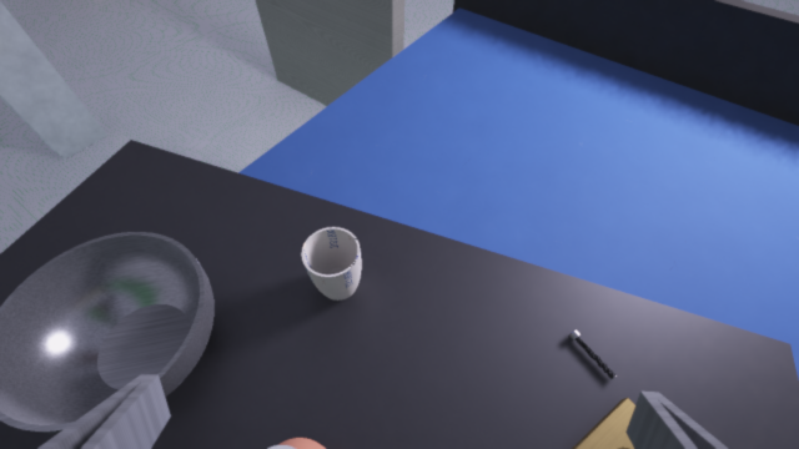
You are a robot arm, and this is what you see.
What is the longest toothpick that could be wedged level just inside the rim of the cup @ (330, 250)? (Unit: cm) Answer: 4 cm.
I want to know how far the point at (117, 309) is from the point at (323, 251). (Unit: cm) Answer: 18 cm.
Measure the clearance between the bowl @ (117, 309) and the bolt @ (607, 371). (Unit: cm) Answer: 28 cm.
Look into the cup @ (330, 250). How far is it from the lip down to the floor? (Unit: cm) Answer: 5 cm.
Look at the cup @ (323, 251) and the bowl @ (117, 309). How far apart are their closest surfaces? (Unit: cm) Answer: 7 cm.
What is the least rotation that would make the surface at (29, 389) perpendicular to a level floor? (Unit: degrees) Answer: 22°.
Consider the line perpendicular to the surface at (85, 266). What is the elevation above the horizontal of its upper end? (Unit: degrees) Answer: 10°.
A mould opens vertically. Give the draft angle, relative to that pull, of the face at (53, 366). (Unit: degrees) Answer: 37°.
